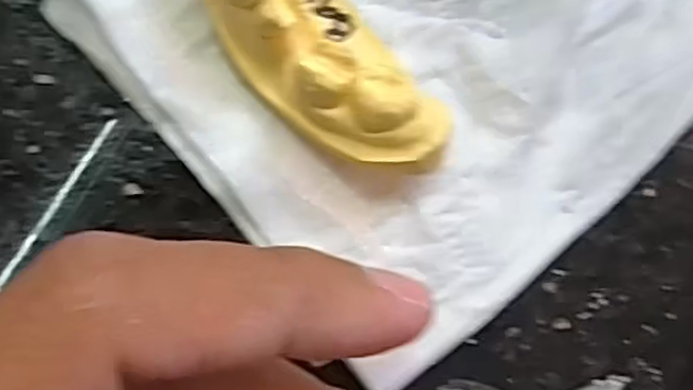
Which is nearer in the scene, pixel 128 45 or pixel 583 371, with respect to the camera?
pixel 128 45

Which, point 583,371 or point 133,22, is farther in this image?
point 583,371

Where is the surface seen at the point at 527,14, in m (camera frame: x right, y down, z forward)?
(0.034, -0.034, 0.137)

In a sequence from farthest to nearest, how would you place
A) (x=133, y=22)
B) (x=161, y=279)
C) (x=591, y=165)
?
(x=591, y=165) > (x=133, y=22) > (x=161, y=279)

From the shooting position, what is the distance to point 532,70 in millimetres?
135

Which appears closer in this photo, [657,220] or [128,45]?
[128,45]

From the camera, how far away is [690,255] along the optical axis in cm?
14.8

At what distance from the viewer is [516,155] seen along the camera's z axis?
0.135 meters

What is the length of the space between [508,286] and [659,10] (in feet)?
0.201

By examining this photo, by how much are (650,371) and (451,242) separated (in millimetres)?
48

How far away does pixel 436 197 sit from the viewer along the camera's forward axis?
0.130m

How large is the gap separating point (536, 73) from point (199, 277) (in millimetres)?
80

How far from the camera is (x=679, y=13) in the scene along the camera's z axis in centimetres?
14.4

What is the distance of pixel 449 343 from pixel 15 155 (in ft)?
0.270

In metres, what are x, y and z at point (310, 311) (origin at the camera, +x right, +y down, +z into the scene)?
(-0.004, 0.013, 0.086)

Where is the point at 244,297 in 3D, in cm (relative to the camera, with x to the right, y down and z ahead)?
(-1.2, 1.1, 8.2)

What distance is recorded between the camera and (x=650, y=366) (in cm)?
14.6

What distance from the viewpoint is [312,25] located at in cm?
12.4

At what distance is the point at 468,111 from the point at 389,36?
0.065 ft

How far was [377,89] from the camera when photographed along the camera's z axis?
4.55 inches

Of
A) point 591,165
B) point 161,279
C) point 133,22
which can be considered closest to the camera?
point 161,279

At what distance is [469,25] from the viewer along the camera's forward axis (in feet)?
0.450

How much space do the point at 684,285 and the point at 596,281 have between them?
0.018m
